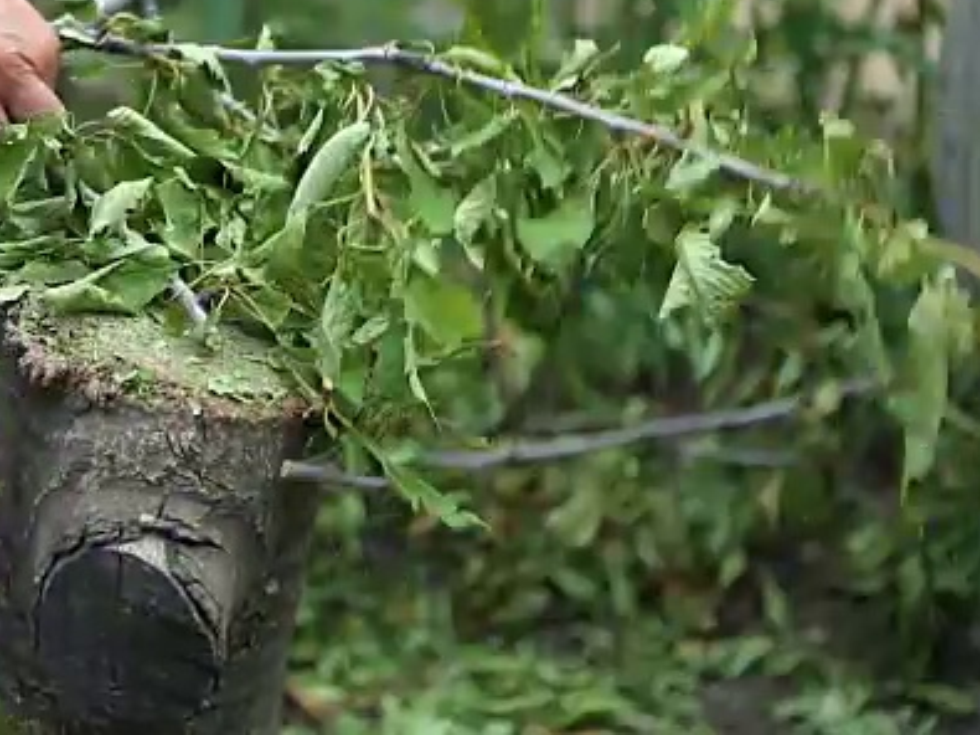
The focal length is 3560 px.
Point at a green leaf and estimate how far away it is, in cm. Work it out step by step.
Location: (929, 371)
Endpoints: (909, 487), (948, 271)
Size in the image = √((948 − 909)² + (487 − 271)²) = 219 px
True size ≈ 11.6 cm
Depth = focal length × true size ÷ size in the image = 3560 × 11.6 ÷ 219 = 188.6 cm
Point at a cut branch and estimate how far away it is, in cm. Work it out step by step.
Location: (594, 440)
Endpoints: (281, 475), (877, 386)
Size in the image = √((877 − 281)² + (475 − 386)²) = 603 px
True size ≈ 43.8 cm
Depth = focal length × true size ÷ size in the image = 3560 × 43.8 ÷ 603 = 258.6 cm
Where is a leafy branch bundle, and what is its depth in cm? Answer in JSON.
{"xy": [390, 239], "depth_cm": 178.7}
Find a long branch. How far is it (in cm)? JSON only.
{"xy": [251, 58], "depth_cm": 199.1}
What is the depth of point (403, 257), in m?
1.768
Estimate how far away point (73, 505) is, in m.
1.741
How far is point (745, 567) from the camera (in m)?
2.773
